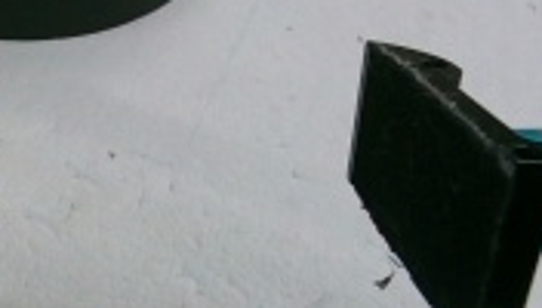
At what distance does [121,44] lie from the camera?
0.23m

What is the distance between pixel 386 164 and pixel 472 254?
0.02 m

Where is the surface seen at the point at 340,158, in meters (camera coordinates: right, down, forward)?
(0.020, 0.001, 0.216)

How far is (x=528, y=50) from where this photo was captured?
27.0cm

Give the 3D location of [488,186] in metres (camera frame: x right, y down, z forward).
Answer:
(0.024, 0.004, 0.085)

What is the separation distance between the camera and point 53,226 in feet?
0.58

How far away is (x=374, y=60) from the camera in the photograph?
112mm

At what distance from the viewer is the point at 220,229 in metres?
0.19

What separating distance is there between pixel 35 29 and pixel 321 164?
4.17 inches

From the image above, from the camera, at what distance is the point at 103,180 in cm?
19.1

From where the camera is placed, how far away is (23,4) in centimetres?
21.1

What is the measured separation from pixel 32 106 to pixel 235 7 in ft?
0.30

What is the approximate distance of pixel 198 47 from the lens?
0.24 meters

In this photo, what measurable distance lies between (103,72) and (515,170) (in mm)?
164

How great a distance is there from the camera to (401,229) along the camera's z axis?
0.10 m

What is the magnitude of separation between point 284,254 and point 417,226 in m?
0.09

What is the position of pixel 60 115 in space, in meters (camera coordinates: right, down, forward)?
(-0.067, -0.012, 0.204)
